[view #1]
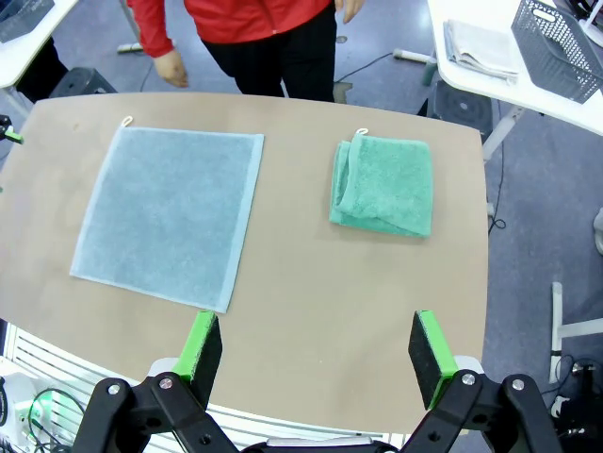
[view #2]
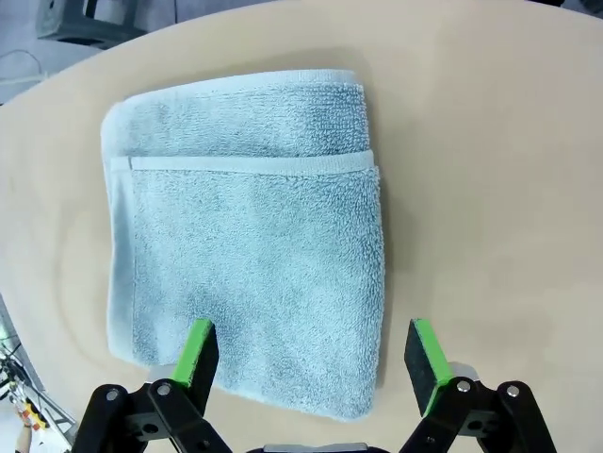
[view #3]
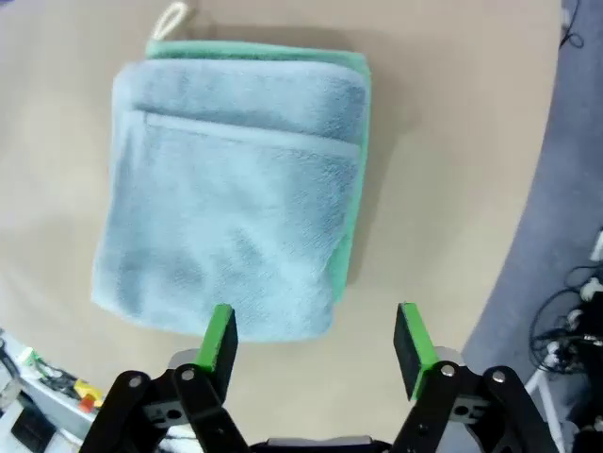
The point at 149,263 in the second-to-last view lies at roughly 8.2 inches from the camera.
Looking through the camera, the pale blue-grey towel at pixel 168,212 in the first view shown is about 23.6 inches away.
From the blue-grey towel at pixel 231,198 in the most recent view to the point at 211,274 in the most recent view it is 2.2 inches.
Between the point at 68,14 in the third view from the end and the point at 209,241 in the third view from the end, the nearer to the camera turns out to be the point at 209,241 in the third view from the end.
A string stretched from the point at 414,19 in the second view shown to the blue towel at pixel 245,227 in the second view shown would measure 5.1 inches.
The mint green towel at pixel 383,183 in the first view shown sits 22.4 inches from the camera.
